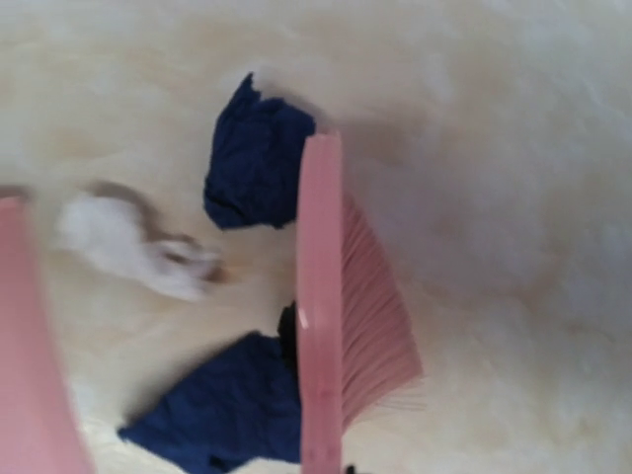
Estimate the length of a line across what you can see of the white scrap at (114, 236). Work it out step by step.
Physical span ≈ 6.3 cm
Edge pixels: (61, 213), (207, 276)
Span in the image = √((207 − 61)² + (276 − 213)²) = 159 px
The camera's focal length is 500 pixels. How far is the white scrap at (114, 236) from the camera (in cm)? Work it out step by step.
Depth = focal length × physical span ÷ span in the image = 500 × 6.3 ÷ 159 = 19.8 cm
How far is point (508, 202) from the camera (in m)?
0.229
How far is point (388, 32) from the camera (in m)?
0.217
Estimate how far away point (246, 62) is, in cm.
20.3
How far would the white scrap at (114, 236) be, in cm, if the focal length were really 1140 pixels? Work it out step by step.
Depth = focal length × physical span ÷ span in the image = 1140 × 6.3 ÷ 159 = 45.2 cm
